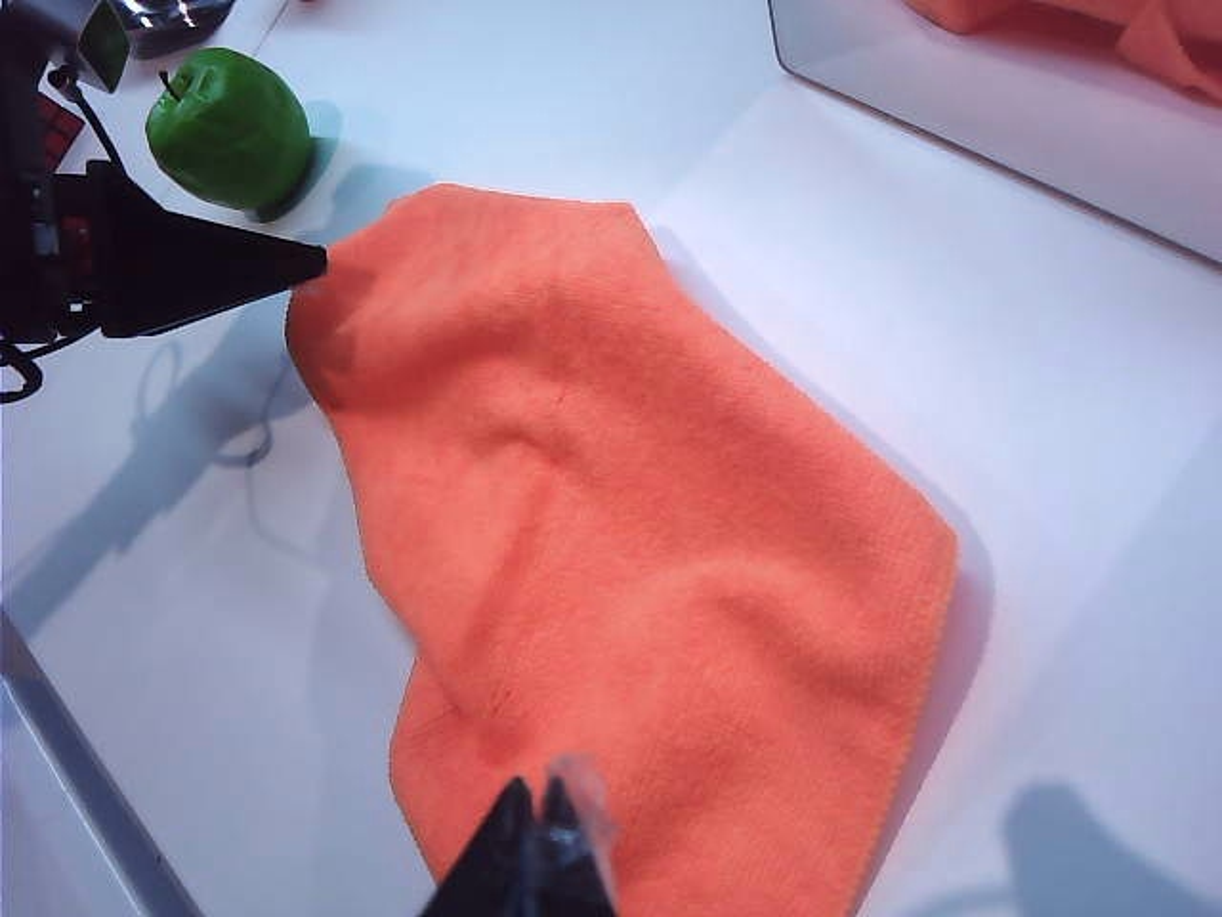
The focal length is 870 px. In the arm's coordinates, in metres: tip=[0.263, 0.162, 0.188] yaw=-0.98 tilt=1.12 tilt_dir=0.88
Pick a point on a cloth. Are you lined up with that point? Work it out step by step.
Cloth: pixel (646, 568)
Spot straight below the gripper: (904, 874)
Error right in the picture ≈ -0.064 m
Error up in the picture ≈ 0.085 m
Picture right, in the arm's axes = (cos(yaw), sin(yaw)) = (cos(-0.98), sin(-0.98)) = (0.557, -0.830)
Picture up, in the arm's axes = (-sin(yaw), cos(yaw)) = (0.830, 0.557)
Move = error right * picture right + error up * picture up = -0.064 * (0.557, -0.830) + 0.085 * (0.830, 0.557) = (0.035, 0.100) m
New position = tip + move = (0.263, 0.162) + (0.035, 0.100) = (0.298, 0.262) m
Distance to move = sqrt(0.035^2 + 0.100^2) = 0.106 m
Lined up (within 0.02 m)? 0.106 >= 0.02, so no
